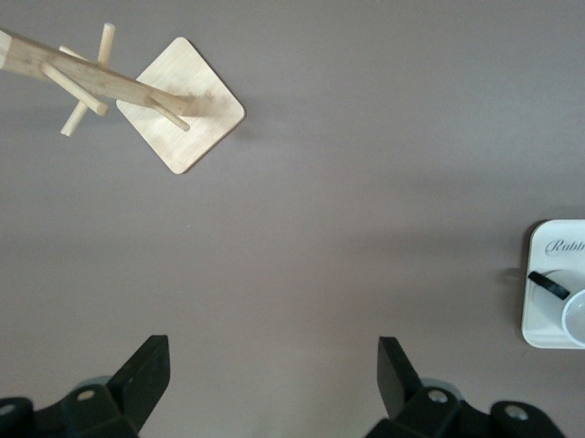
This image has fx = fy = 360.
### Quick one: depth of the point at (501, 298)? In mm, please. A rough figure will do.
roughly 596 mm

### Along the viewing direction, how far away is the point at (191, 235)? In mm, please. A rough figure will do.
roughly 626 mm

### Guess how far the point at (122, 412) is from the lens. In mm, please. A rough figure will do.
roughly 115 mm

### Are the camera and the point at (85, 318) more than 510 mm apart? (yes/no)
yes

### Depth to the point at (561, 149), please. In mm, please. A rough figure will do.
roughly 545 mm

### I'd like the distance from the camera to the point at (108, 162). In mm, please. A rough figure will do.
roughly 617 mm

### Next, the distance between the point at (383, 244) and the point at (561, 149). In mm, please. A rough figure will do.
roughly 309 mm

